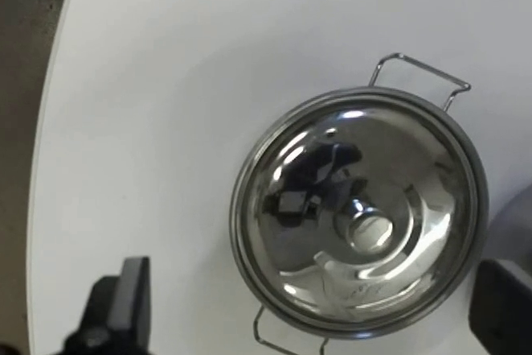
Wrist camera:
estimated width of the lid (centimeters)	9.5
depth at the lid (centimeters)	22.9
